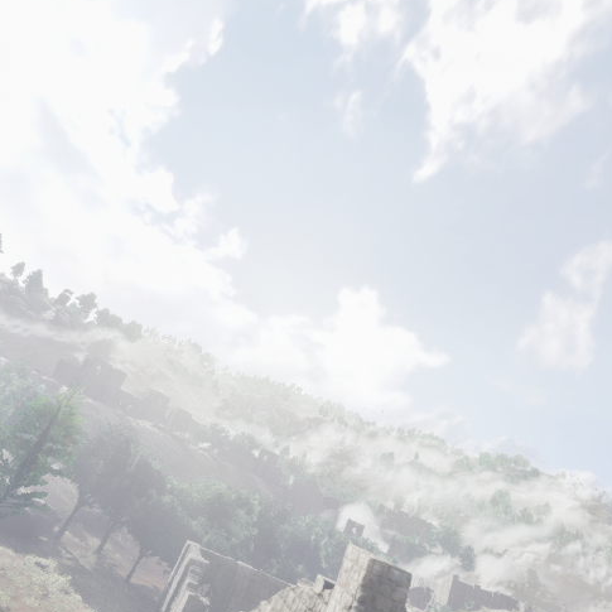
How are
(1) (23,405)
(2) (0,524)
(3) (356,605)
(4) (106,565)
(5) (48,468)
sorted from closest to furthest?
(3) (356,605) → (5) (48,468) → (2) (0,524) → (4) (106,565) → (1) (23,405)

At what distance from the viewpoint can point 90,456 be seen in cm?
4128

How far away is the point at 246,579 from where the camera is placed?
3342cm

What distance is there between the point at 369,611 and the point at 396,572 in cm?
111

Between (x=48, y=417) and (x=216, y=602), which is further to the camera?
(x=216, y=602)

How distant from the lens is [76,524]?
48.5 m

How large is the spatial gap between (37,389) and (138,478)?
58.0 feet

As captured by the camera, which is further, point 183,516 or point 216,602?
point 183,516

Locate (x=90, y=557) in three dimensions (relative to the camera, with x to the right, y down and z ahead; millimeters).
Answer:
(-21781, 25693, 39301)

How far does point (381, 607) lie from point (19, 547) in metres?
35.2

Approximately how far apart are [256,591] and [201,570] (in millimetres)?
7976

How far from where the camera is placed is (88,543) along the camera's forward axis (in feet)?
145

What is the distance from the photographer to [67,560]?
34.1 m

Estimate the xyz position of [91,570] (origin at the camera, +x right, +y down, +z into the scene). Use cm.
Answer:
(-1963, 2456, 3553)

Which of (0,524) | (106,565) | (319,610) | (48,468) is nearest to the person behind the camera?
(319,610)

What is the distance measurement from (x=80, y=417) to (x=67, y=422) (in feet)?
2.79

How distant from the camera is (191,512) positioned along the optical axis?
4409 cm

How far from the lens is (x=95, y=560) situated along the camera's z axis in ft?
126

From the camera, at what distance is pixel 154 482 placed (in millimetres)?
42886

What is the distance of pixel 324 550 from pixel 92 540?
30969 millimetres

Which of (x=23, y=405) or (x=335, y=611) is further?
(x=23, y=405)

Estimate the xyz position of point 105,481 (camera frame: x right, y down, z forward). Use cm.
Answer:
(-2090, 1864, 4116)

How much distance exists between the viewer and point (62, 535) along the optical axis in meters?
38.5
